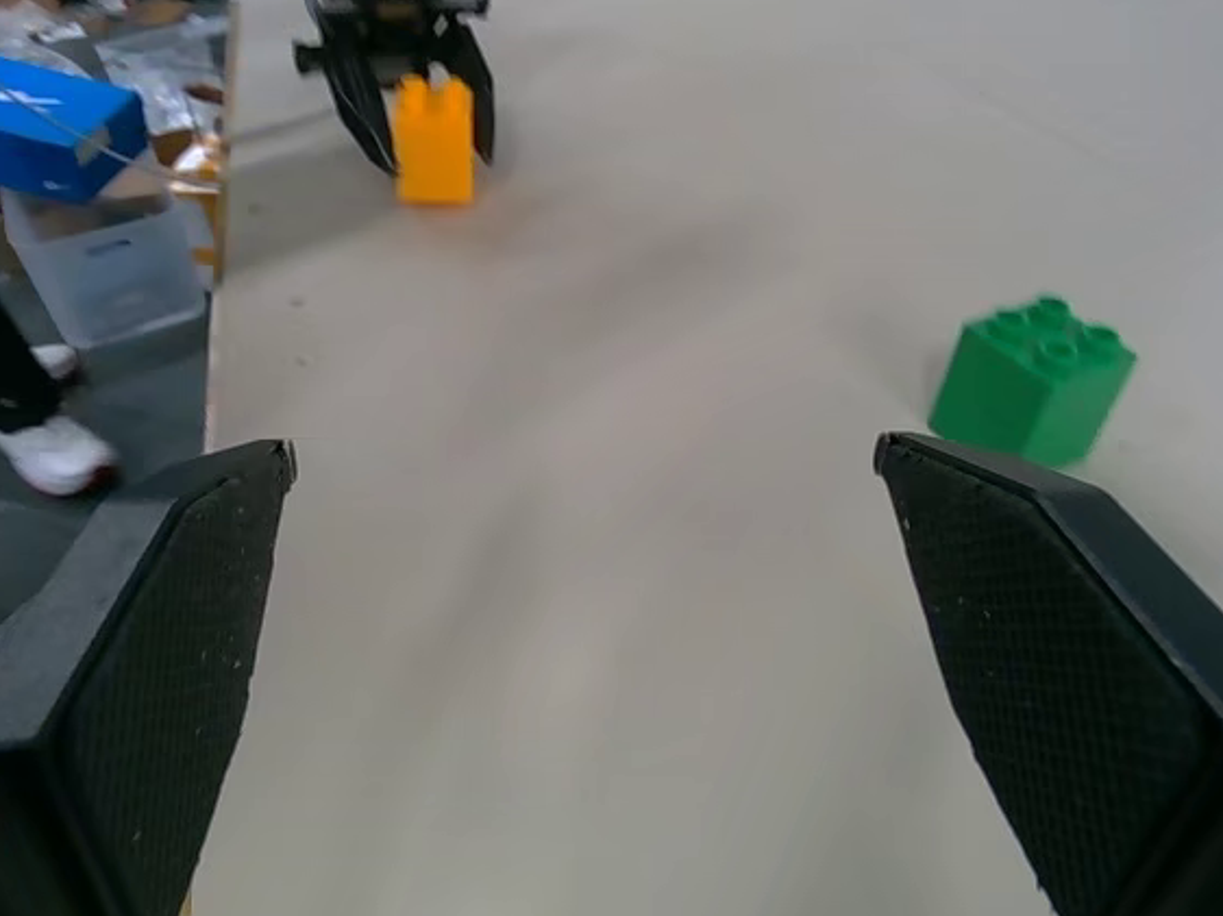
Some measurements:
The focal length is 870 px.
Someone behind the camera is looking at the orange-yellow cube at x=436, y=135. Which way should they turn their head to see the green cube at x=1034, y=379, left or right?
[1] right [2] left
1
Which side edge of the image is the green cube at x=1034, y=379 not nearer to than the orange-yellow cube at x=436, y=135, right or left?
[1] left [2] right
1
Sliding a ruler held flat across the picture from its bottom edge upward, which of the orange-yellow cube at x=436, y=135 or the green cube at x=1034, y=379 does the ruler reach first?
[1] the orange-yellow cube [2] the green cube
2
